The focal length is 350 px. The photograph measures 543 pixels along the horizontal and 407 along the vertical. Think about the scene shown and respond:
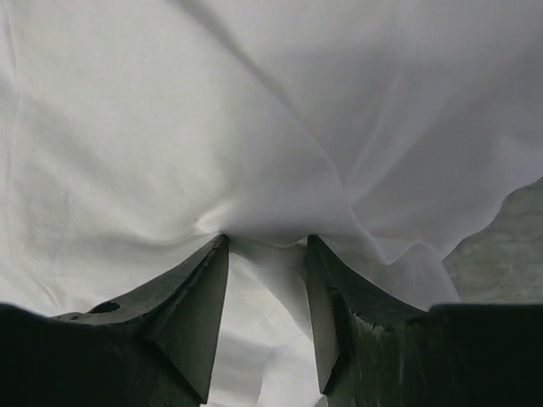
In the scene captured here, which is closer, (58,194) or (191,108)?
(191,108)

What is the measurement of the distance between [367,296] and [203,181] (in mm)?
77

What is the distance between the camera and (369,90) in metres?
0.110

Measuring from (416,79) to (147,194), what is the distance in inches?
4.16

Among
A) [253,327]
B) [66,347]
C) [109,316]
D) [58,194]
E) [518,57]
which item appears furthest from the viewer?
[253,327]

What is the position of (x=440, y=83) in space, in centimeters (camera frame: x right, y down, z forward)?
(5.1, -3.7, 10.5)

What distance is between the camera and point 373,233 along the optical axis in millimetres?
136

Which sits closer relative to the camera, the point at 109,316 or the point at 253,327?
the point at 109,316

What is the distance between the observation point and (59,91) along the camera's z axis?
0.408ft

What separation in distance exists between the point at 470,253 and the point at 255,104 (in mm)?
106

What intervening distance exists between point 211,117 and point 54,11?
2.26 inches

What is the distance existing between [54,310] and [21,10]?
15.0cm

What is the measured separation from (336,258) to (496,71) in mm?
74

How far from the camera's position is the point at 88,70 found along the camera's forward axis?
0.393 feet

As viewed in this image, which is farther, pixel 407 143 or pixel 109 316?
pixel 407 143

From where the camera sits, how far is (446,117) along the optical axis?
0.111 meters

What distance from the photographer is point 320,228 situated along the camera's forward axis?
0.448ft

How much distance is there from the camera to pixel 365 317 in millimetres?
65

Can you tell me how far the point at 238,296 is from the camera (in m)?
0.169

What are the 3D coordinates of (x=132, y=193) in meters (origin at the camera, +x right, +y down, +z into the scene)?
(-0.056, -0.004, 0.142)

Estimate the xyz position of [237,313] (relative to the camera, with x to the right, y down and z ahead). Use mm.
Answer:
(-17, 54, 176)

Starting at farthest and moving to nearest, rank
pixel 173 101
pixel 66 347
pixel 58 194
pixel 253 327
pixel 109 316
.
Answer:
pixel 253 327 > pixel 58 194 > pixel 173 101 > pixel 109 316 > pixel 66 347

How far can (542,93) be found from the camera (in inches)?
3.99
